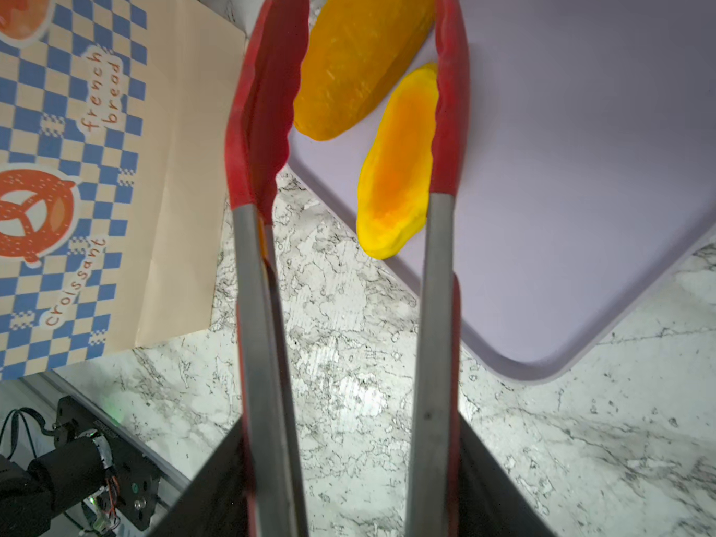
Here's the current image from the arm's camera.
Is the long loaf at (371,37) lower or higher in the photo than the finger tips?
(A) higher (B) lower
(A)
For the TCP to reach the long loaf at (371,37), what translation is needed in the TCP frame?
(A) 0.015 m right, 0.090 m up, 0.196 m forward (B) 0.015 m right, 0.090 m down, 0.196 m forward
(A)
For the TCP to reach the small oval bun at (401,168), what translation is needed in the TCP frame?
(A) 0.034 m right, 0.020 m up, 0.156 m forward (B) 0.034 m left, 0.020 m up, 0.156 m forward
(A)
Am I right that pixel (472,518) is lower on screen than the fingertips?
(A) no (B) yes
(B)
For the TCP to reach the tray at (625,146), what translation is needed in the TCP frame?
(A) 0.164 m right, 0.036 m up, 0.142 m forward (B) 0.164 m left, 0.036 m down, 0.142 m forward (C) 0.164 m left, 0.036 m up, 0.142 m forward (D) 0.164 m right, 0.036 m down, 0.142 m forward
(A)
